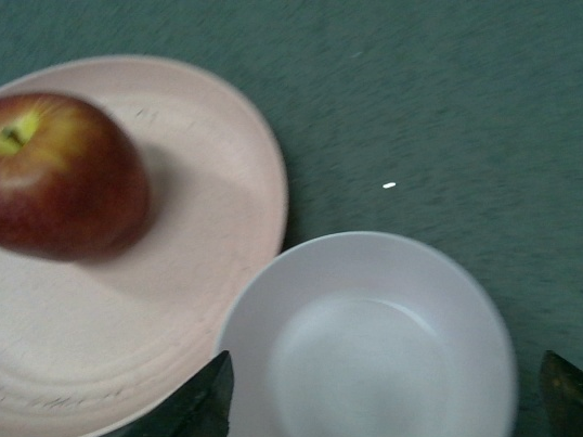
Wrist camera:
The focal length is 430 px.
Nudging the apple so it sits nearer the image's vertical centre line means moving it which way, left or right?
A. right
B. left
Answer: A
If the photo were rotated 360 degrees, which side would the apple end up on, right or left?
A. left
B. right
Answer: A
